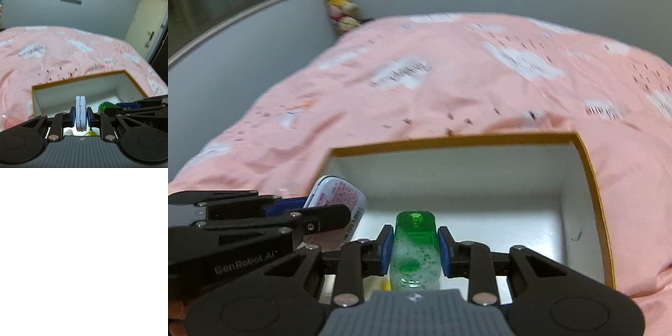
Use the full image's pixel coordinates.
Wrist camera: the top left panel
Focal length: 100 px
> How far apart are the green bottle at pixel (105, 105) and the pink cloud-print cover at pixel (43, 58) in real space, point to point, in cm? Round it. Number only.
40
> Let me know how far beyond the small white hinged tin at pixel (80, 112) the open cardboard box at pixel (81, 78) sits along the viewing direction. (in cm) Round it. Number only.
13
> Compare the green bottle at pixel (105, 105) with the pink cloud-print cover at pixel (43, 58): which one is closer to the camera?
green bottle
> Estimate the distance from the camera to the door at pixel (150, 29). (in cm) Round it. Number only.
150
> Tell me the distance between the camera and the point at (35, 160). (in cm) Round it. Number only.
4
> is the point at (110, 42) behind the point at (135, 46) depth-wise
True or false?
false
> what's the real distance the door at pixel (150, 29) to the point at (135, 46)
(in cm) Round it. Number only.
61
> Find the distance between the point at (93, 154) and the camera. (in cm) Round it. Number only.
4
